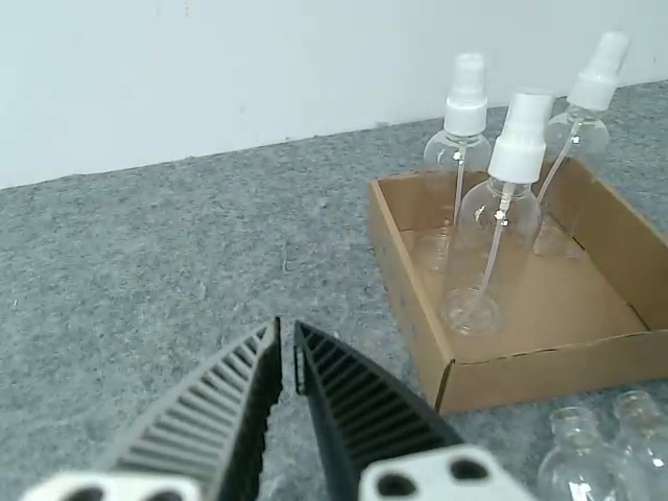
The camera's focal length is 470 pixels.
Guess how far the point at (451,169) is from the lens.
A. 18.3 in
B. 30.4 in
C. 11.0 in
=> C.
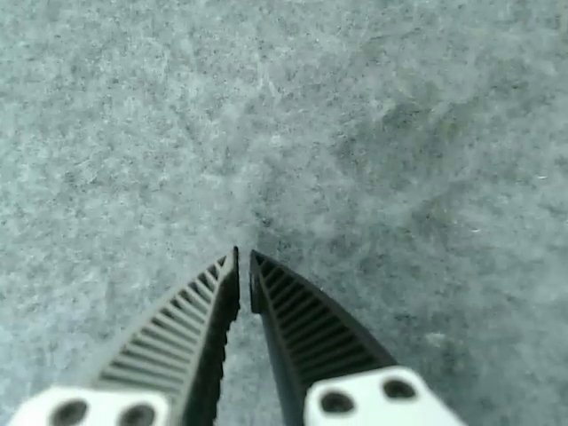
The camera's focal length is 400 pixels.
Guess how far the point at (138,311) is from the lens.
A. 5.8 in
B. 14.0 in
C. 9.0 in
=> A.
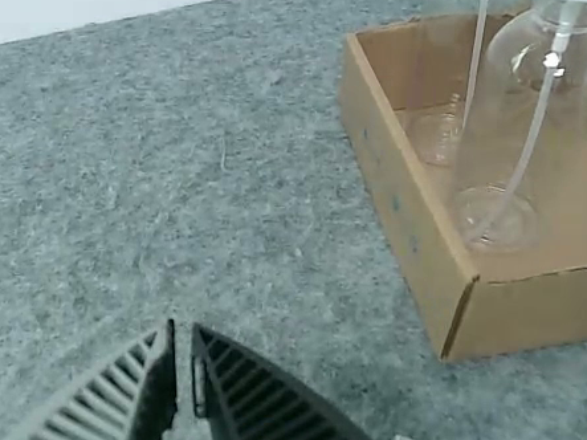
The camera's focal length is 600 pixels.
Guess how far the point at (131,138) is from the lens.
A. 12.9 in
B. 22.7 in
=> A.
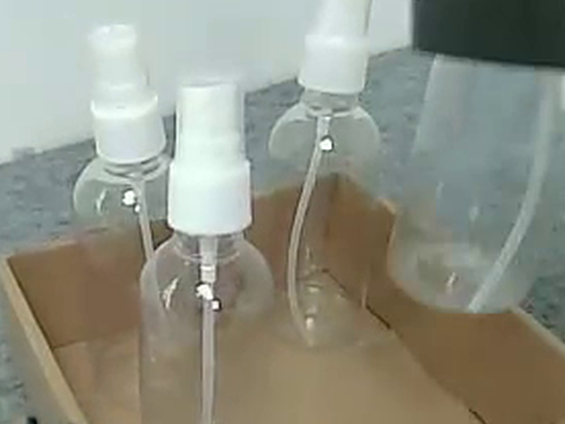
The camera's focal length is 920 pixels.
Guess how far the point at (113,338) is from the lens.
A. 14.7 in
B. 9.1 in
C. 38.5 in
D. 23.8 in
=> A.
